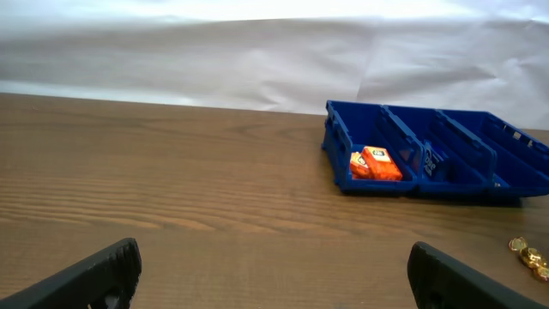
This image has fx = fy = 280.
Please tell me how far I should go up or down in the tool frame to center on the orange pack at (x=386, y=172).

The TCP, moving up or down in the gripper's own frame to center on the orange pack at (x=386, y=172), needs to go 11.5 centimeters down.

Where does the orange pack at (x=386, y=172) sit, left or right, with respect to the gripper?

With respect to the fingers, the orange pack at (x=386, y=172) is located on the right.

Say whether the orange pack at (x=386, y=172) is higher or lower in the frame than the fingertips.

The orange pack at (x=386, y=172) is higher in the frame.

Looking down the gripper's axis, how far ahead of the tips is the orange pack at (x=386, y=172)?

The axial distance from the jaws to the orange pack at (x=386, y=172) is 26.6 centimeters.

